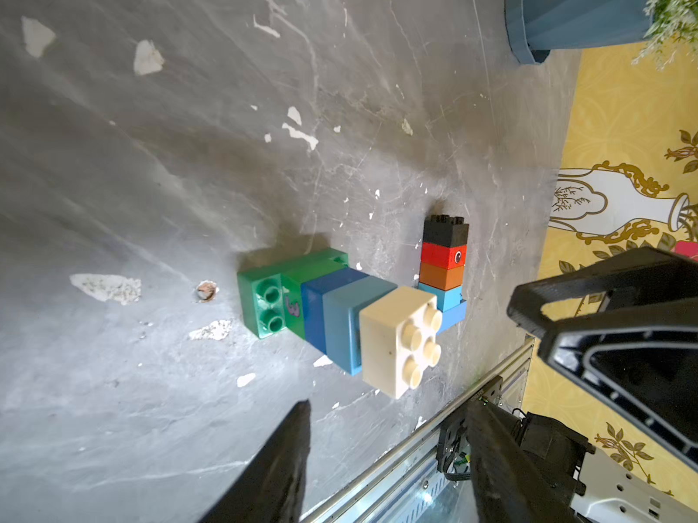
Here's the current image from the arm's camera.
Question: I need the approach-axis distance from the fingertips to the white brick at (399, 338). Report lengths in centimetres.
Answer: Roughly 2.4cm ahead of the tips.

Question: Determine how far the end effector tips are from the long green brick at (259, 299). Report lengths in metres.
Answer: About 0.091m from the long green brick at (259, 299).

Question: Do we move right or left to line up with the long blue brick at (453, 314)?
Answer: I'd say right.

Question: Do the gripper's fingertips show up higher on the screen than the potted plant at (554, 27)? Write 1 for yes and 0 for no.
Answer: 0.

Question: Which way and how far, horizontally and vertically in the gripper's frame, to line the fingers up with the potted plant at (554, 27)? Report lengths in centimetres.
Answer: The gripper should go 18.3cm right and 15.1cm up.

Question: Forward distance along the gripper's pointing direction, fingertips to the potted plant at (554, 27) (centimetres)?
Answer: Roughly 32.2cm ahead of the tips.

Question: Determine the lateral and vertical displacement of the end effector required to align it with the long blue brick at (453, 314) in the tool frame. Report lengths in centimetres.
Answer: Move 6.9cm right and 9.4cm down.

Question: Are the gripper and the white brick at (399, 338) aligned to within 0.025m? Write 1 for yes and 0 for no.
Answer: 1

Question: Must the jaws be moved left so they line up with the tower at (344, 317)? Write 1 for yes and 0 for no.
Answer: 1

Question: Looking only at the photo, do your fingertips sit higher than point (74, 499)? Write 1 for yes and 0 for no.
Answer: 1.

